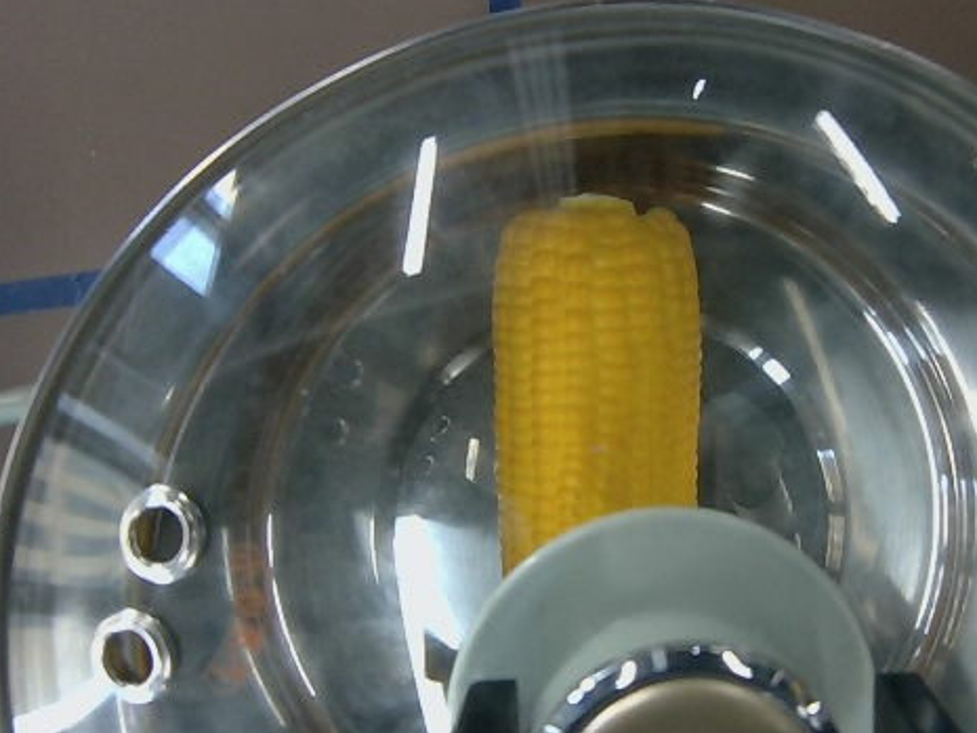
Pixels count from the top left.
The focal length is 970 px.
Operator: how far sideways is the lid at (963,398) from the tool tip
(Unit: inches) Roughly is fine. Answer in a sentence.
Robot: The left-right offset of the lid at (963,398) with respect to the end effector is 3 inches right.
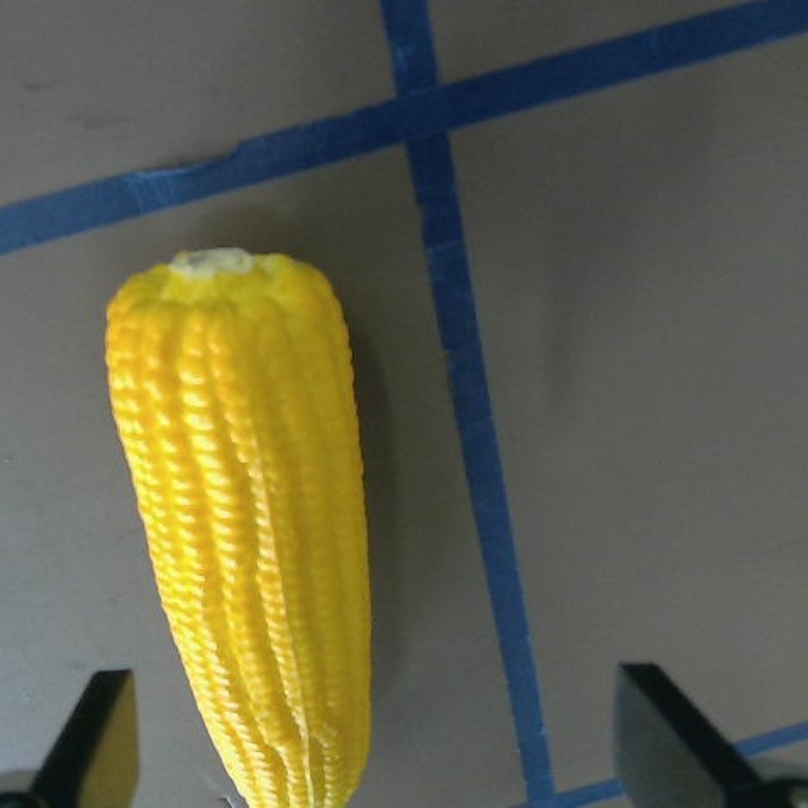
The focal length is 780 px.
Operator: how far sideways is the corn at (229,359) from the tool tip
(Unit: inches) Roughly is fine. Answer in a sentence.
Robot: The left-right offset of the corn at (229,359) with respect to the end effector is 1 inch left.
